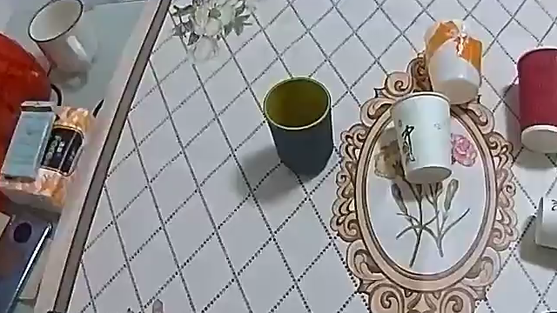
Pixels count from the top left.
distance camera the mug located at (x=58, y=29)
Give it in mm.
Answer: About 748 mm
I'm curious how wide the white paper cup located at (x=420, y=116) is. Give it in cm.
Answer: About 6.3 cm
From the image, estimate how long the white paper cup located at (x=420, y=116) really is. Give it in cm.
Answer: About 10.5 cm
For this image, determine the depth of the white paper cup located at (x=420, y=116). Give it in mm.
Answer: About 598 mm
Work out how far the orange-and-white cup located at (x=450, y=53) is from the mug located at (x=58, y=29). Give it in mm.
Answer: About 573 mm
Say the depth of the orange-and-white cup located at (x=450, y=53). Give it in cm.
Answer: About 63.7 cm
